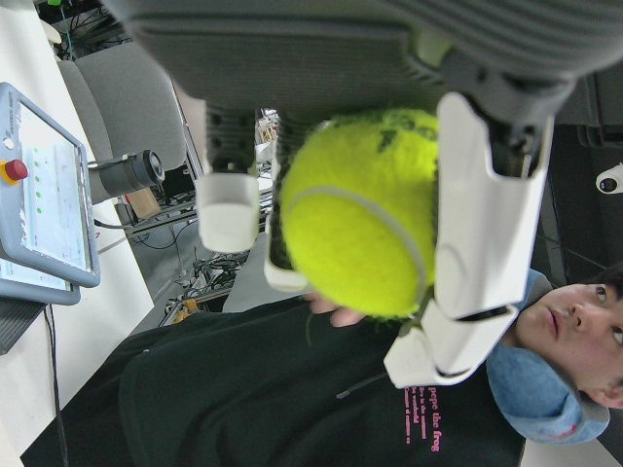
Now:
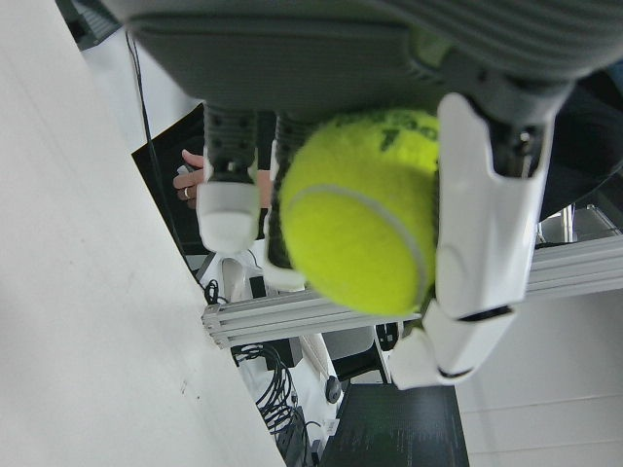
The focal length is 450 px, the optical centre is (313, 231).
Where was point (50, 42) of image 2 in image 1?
out of view
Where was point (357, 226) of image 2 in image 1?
moved
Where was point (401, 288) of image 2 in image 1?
moved
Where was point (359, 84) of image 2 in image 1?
on the gripper
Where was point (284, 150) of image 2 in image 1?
on the gripper
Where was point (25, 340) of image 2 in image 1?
out of view
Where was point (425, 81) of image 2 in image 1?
on the gripper
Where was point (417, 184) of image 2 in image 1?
moved
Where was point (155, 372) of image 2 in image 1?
out of view
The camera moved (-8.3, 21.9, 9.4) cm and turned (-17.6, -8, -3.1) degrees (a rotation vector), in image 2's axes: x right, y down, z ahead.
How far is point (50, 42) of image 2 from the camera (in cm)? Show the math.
Match in image 1: out of view, so can't triangulate
Depth by eye ≈ 44.9 cm
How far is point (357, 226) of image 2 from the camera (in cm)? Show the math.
Match in image 1: it moved, so can't triangulate
Depth by eye ≈ 10.2 cm
